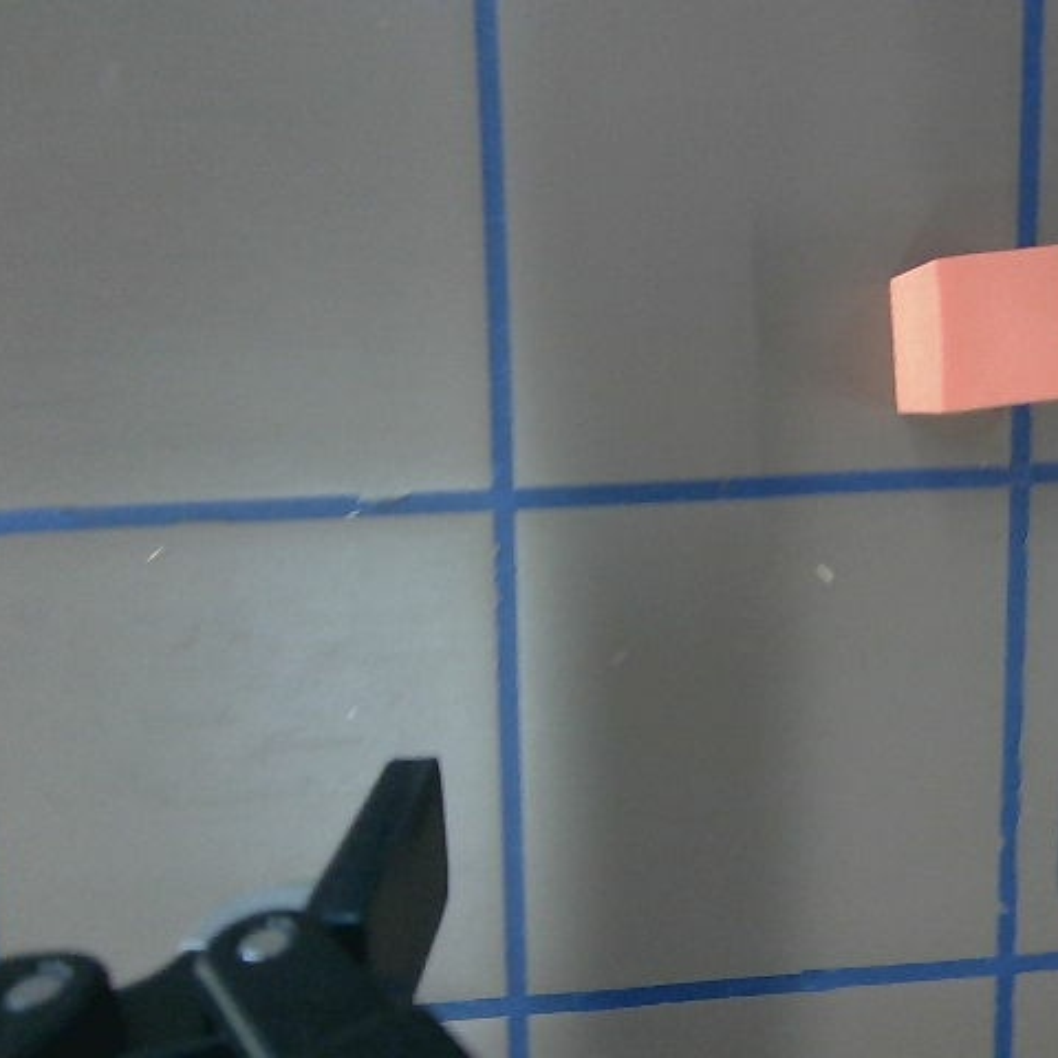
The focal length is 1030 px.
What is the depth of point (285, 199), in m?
0.44
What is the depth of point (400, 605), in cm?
46.8
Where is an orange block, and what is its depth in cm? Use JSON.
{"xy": [990, 325], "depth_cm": 41.5}
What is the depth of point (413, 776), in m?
0.14
